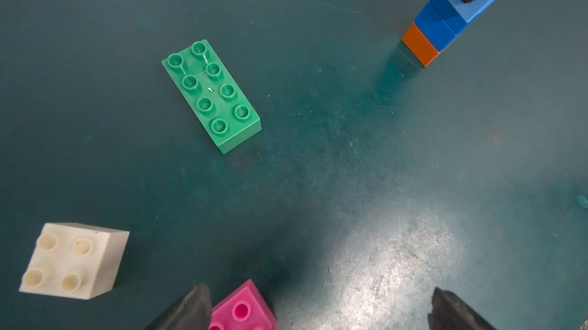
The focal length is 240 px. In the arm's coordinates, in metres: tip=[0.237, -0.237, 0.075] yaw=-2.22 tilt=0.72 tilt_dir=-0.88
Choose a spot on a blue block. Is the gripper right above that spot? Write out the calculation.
Blue block: pixel (433, 25)
Where the gripper would land: (303, 276)
Error right in the image ≈ 0.091 m
Error up in the image ≈ 0.165 m
Image right, in the arm's axes = (cos(yaw), sin(yaw)) = (cos(-2.22), sin(-2.22)) = (-0.605, -0.797)
Image up, in the arm's axes = (-sin(yaw), cos(yaw)) = (0.797, -0.605)
Move = error right × image right + error up × image up = 0.091 × (-0.605, -0.797) + 0.165 × (0.797, -0.605) = (0.076, -0.172) m
Target = tip + move = (0.237, -0.237) + (0.076, -0.172) = (0.313, -0.409) m
Length of the move = √(0.076² + (-0.172)²) = 0.188 m
Lined up (within 0.02 m)? 0.188 ≥ 0.02, so no
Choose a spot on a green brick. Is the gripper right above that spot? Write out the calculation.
Green brick: pixel (210, 91)
Where the gripper would land: (303, 276)
Error right in the image ≈ -0.061 m
Error up in the image ≈ 0.107 m
Image right, in the arm's axes = (cos(yaw), sin(yaw)) = (cos(-2.22), sin(-2.22)) = (-0.605, -0.797)
Image up, in the arm's axes = (-sin(yaw), cos(yaw)) = (0.797, -0.605)
Move = error right × image right + error up × image up = -0.061 × (-0.605, -0.797) + 0.107 × (0.797, -0.605) = (0.122, -0.016) m
Target = tip + move = (0.237, -0.237) + (0.122, -0.016) = (0.359, -0.253) m
Length of the move = √(0.122² + (-0.016)²) = 0.123 m
Lined up (within 0.02 m)? 0.123 ≥ 0.02, so no
